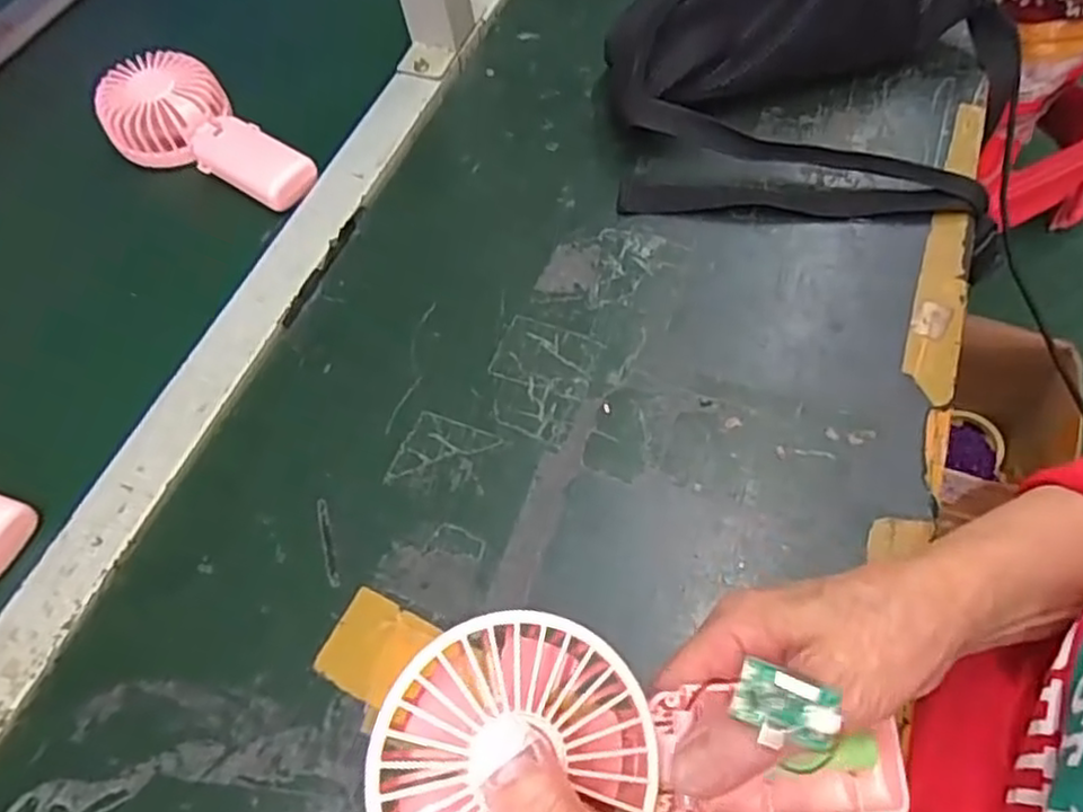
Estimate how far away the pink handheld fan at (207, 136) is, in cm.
54.3
